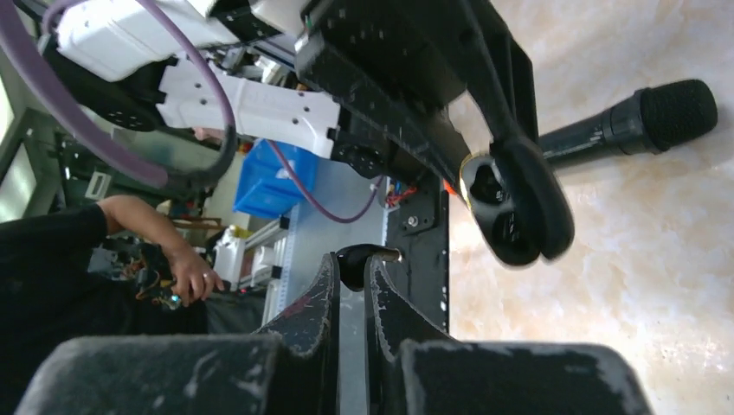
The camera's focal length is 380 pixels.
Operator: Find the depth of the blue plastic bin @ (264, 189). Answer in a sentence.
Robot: The scene depth at the blue plastic bin @ (264, 189) is 82.1 cm.
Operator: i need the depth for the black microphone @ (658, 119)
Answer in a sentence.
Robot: In this image, the depth of the black microphone @ (658, 119) is roughly 25.3 cm.
